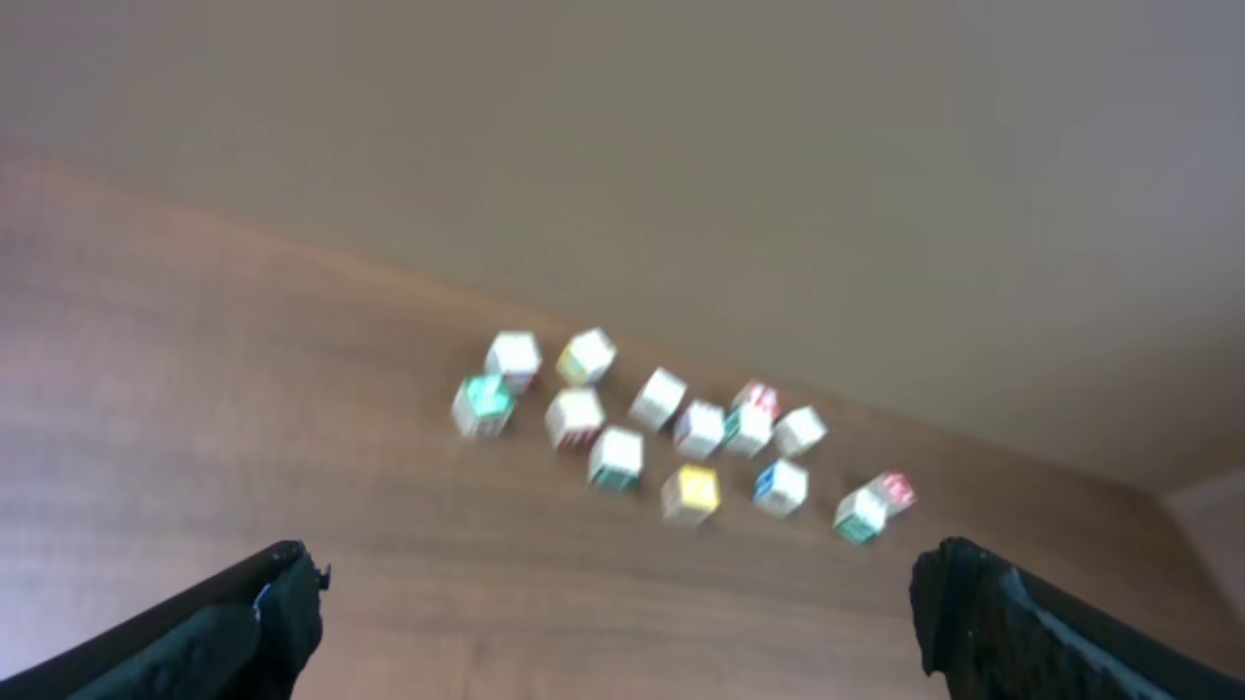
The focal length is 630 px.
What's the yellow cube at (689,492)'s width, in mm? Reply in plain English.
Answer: The yellow cube at (689,492) is approximately 43 mm in width.
